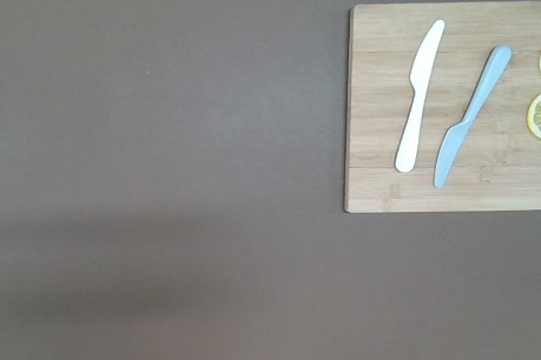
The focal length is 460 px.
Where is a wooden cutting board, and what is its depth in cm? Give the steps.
Position in the image: (506, 168)
Edges: (473, 2), (473, 210)
Apparent span = 210 − 2 = 208 px
Real span ≈ 23.9 cm
Depth = focal length × real span / apparent span = 460 × 23.9 / 208 = 52.9 cm
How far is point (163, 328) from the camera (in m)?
0.60
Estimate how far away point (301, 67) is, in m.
0.54
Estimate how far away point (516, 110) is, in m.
0.54
